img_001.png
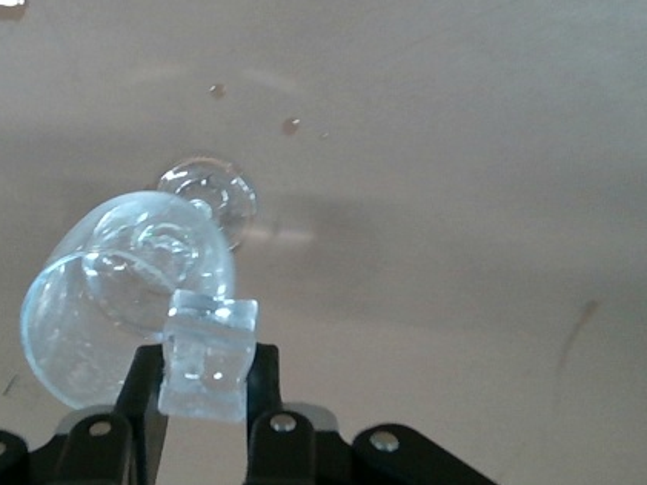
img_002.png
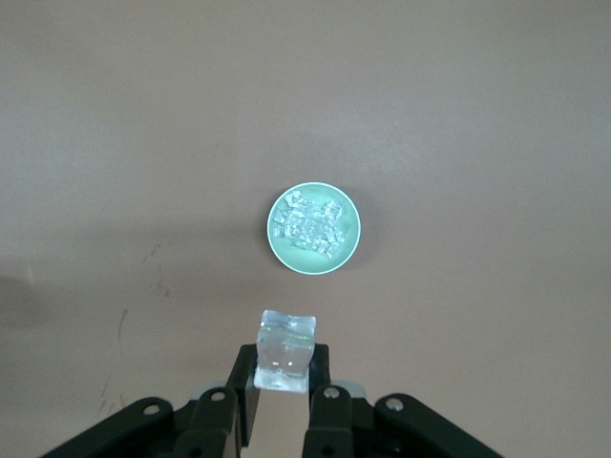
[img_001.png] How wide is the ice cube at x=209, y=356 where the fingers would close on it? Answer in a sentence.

The real-world width of the ice cube at x=209, y=356 is close to 2.2cm.

